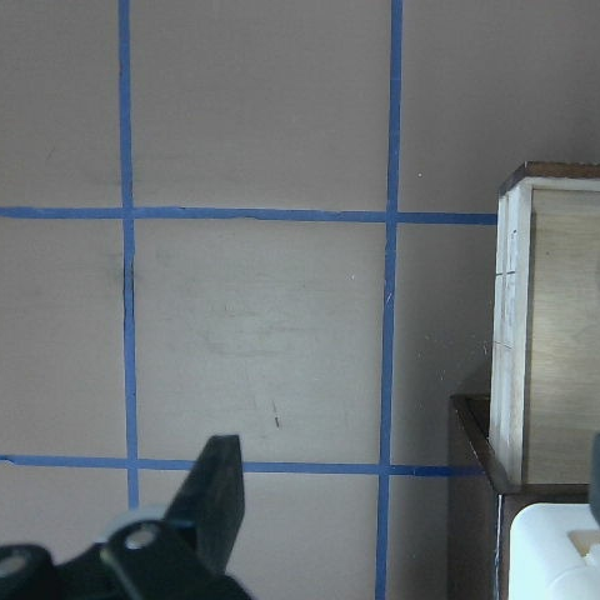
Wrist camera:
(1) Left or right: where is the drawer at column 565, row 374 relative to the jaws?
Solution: Right
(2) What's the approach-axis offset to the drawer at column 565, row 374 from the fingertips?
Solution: 9.8 inches
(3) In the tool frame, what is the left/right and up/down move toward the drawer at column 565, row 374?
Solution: Right by 4.6 inches; down by 2.7 inches
